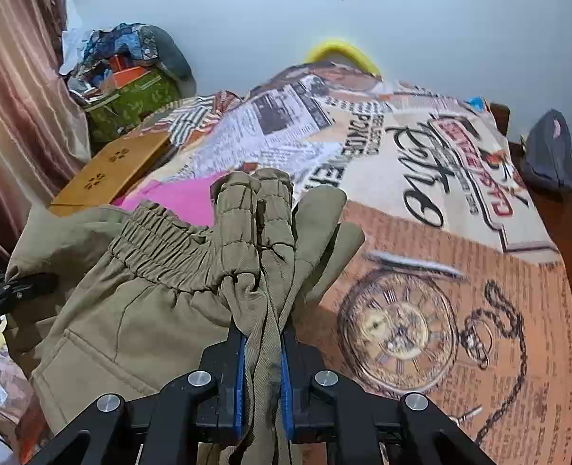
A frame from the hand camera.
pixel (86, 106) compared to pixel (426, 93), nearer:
Pixel (426, 93)
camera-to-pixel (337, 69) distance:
72.8 centimeters
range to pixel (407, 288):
29.4 centimeters
